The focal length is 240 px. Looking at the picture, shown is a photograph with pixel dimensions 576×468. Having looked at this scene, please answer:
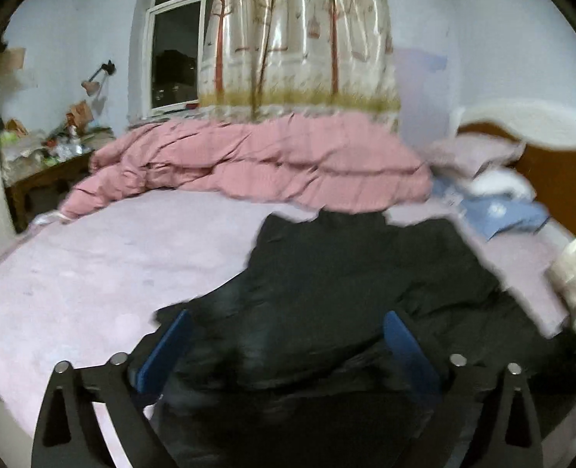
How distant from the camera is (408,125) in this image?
1.226 meters

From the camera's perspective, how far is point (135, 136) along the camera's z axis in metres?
0.800

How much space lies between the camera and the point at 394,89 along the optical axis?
110.9 centimetres

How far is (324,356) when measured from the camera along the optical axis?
0.699 ft

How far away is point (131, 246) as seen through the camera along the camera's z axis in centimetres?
46.7

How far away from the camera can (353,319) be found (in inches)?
10.30

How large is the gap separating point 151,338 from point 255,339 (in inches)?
6.89

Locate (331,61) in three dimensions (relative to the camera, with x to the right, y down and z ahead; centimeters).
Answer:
(24.2, -95.7, 104.6)

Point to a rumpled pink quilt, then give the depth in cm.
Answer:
(257, 161), 72.2 cm

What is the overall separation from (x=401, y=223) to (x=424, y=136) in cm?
106.4

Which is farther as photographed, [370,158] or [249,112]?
[249,112]

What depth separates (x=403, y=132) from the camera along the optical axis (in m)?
1.251

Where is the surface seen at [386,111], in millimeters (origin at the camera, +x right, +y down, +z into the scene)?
(573, -720, 1167)

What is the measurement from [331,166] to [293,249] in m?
0.370

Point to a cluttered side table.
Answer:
(45, 153)

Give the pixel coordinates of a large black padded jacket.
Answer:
(346, 277)

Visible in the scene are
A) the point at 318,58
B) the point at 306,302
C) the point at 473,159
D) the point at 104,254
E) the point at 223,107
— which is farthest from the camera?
the point at 223,107

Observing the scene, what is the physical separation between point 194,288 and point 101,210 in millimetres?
658

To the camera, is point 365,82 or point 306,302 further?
point 365,82

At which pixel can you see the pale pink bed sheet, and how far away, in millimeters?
(95, 261), 400 millimeters

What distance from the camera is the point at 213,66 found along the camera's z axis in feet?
3.407
